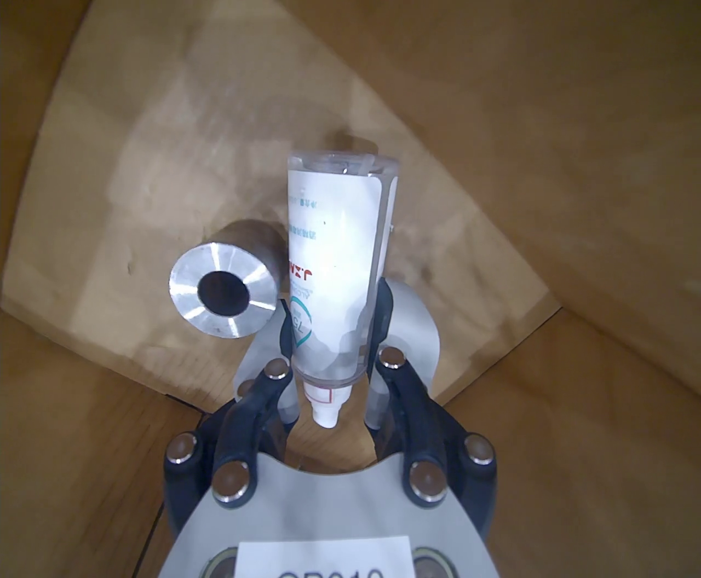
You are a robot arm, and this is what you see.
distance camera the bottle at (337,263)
10.8cm
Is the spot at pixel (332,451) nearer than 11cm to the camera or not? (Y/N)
N
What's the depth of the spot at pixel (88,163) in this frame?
12.5cm
